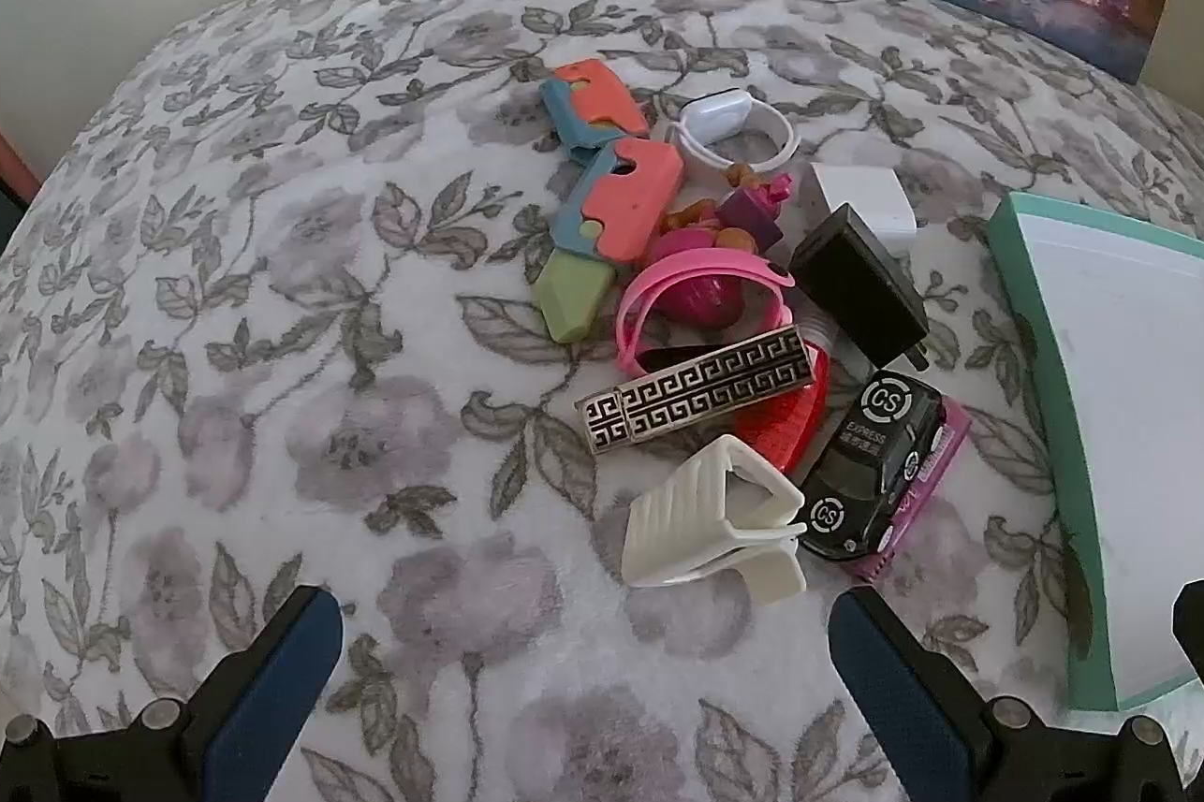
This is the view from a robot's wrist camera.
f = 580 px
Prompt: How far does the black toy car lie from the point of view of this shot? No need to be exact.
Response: approximately 0.16 metres

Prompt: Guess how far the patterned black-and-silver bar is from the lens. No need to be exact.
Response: approximately 0.18 metres

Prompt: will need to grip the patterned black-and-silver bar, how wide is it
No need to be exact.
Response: approximately 0.02 metres

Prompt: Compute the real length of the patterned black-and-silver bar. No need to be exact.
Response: approximately 0.08 metres

